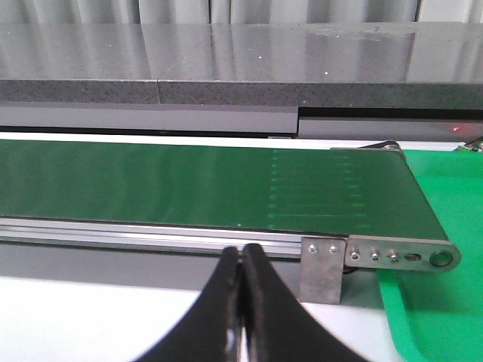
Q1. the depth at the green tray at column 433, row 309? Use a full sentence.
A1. The estimated depth of the green tray at column 433, row 309 from the camera is 30.3 cm.

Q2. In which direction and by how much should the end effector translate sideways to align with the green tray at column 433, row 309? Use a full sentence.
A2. Measured sideways from the fingers, the position of the green tray at column 433, row 309 is 15.3 cm to the right.

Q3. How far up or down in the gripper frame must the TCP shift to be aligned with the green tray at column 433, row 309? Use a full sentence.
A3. In the tool frame, the up-or-down offset from the tool line to the green tray at column 433, row 309 is 13.9 cm down.

